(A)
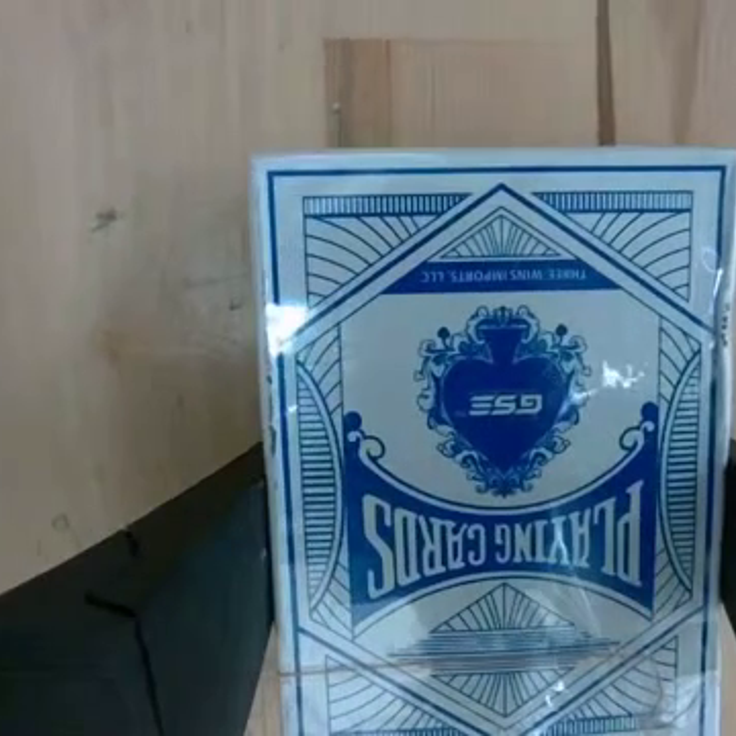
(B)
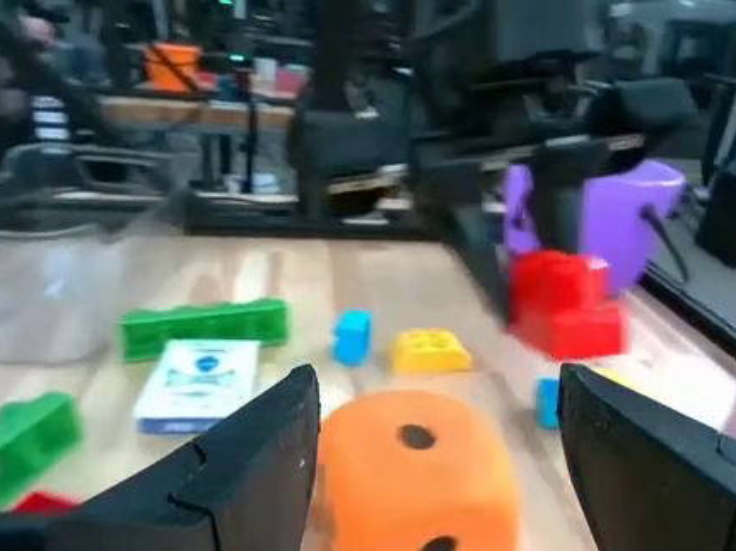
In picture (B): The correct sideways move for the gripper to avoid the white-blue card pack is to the right.
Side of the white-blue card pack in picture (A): right.
